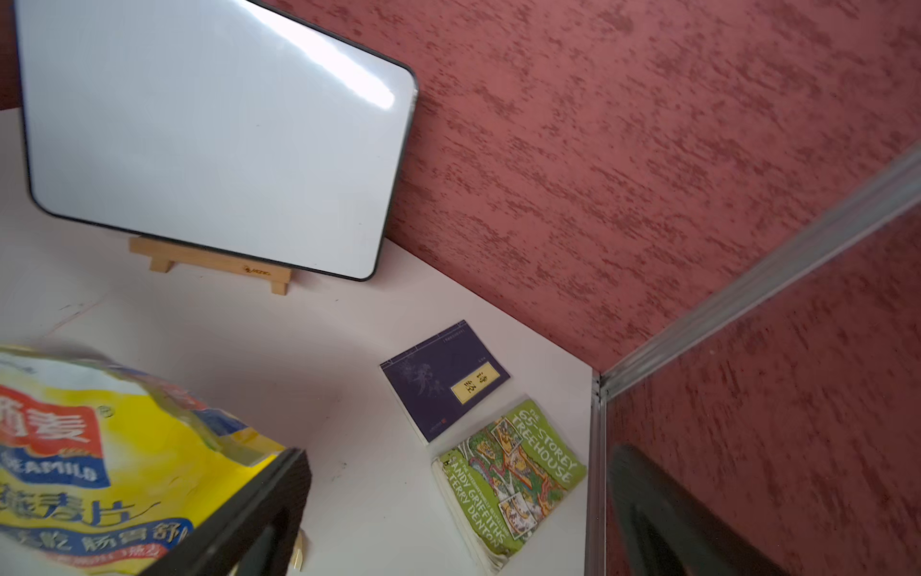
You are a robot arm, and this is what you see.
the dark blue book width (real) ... 12.7 cm
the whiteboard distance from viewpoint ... 40.7 cm
